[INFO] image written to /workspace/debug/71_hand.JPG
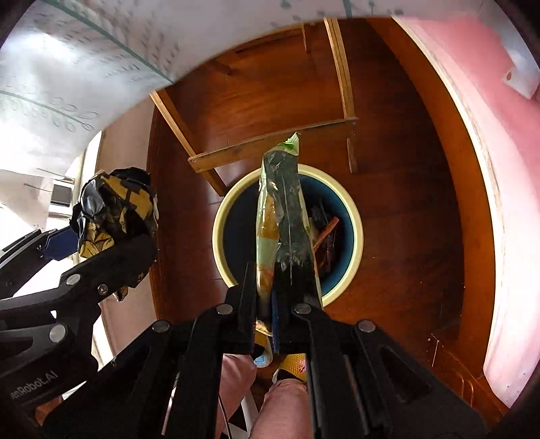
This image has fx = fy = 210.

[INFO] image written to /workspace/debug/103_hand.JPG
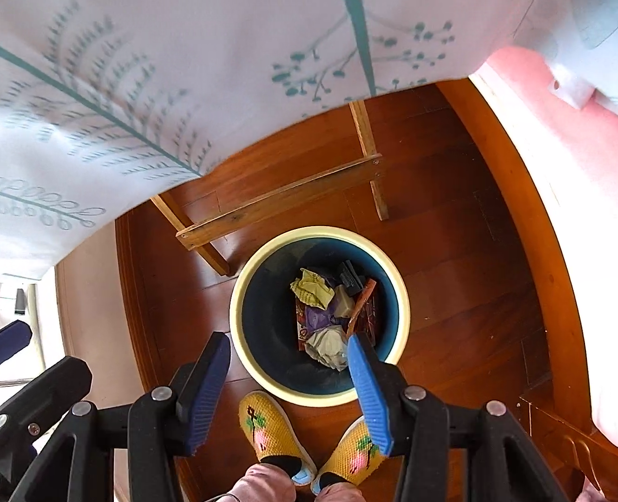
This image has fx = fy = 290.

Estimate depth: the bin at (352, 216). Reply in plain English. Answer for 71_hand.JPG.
It's about 27.1cm away.
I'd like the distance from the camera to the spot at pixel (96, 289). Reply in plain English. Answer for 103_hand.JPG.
I'd estimate 52.7cm.
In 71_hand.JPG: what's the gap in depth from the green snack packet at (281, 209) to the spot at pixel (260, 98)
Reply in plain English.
By about 51.4cm.
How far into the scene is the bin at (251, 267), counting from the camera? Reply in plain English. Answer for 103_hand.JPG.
About 36.7cm from the camera.
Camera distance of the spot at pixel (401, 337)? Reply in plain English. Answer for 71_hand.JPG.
Maybe 39.9cm.
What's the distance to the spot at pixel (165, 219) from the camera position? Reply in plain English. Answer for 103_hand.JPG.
I'd say 70.8cm.
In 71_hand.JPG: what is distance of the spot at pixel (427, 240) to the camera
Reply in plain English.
I'd say 41.0cm.
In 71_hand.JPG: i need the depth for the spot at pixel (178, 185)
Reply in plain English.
The depth is 68.2cm.
